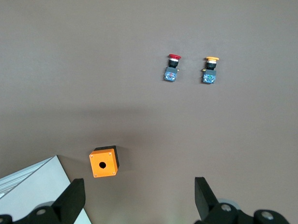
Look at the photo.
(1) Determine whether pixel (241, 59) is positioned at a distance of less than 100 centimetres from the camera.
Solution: yes
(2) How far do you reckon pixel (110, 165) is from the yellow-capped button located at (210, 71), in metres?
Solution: 0.417 metres
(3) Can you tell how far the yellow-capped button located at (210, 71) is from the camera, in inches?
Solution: 21.9 inches
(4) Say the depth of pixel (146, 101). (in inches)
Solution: 24.0 inches
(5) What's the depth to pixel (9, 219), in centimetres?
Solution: 9.9 centimetres
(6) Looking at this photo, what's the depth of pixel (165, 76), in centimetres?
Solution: 56.8 centimetres
